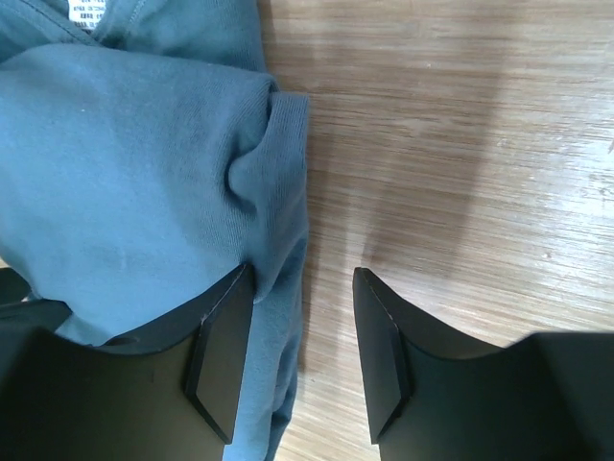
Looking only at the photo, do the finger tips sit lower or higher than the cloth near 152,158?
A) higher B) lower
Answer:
B
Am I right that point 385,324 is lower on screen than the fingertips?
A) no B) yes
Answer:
B
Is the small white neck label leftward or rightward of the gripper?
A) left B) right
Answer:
A
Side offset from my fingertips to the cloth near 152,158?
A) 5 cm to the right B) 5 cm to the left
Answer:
B
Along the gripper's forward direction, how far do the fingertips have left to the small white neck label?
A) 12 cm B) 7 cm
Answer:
B
